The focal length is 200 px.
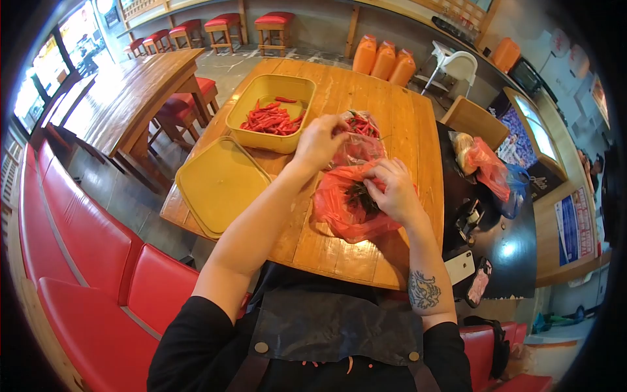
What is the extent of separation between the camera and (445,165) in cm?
58.8

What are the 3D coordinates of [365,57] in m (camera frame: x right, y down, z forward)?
(0.512, -1.299, 1.511)

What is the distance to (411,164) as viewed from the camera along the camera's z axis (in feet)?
1.421

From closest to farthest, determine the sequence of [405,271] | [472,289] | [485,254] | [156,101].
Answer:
[405,271]
[472,289]
[485,254]
[156,101]

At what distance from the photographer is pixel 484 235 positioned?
1.451 feet

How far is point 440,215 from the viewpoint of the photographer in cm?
38.5

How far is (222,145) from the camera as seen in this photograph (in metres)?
0.408

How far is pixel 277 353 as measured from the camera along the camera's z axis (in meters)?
0.174

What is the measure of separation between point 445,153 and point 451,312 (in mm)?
568

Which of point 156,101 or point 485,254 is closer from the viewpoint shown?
point 485,254

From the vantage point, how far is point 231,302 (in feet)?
0.767

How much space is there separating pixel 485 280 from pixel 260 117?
0.753 metres

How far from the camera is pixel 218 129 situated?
0.433 m

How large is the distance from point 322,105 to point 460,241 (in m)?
0.528

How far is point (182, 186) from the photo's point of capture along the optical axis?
0.363 metres

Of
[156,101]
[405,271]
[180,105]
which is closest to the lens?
[405,271]

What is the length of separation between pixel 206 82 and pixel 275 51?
1247 mm

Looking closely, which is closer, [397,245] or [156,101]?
[397,245]

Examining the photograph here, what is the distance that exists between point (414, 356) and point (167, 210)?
51.2 centimetres

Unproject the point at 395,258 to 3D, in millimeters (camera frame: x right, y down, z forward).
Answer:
(158, 116, 344)

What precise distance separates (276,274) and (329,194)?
34.2cm

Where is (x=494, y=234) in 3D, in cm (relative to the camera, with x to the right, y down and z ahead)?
(59.9, 12.5, 44.3)
